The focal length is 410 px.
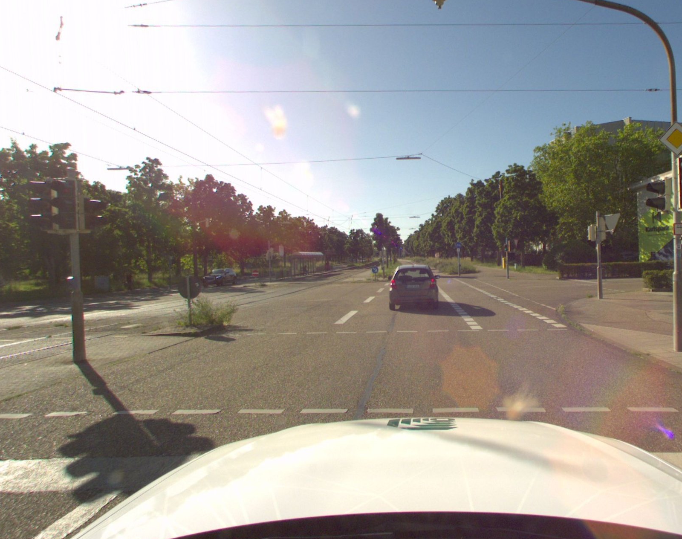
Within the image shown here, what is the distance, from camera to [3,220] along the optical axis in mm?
33995

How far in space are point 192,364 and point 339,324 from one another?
14.8 feet

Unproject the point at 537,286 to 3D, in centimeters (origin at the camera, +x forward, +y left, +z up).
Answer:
(2208, -1125, -98)

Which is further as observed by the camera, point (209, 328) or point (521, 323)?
point (209, 328)

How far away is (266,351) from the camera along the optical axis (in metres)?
8.09

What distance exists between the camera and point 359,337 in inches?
354

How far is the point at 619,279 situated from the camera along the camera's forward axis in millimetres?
25175

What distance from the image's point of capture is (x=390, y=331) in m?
9.64

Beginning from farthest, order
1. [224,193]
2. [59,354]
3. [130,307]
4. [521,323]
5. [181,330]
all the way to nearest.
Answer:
[224,193] → [130,307] → [181,330] → [521,323] → [59,354]

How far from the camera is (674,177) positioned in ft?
98.9

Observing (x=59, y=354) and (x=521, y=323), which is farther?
(x=521, y=323)

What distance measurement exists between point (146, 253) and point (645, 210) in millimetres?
51419

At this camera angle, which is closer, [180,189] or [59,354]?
[59,354]

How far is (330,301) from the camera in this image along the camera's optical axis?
18.7 meters

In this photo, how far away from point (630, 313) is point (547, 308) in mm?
2574

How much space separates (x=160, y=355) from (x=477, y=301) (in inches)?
451

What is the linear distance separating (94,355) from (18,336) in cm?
545

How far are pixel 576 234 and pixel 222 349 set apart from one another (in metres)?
47.1

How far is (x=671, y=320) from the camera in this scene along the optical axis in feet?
28.2

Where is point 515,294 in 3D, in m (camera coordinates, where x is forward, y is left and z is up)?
(17.98, -8.06, -1.16)

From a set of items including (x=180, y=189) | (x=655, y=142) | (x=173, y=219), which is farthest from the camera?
(x=180, y=189)

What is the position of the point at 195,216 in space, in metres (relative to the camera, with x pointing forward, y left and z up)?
(58.76, 18.44, 6.97)

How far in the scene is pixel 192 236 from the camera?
5813cm
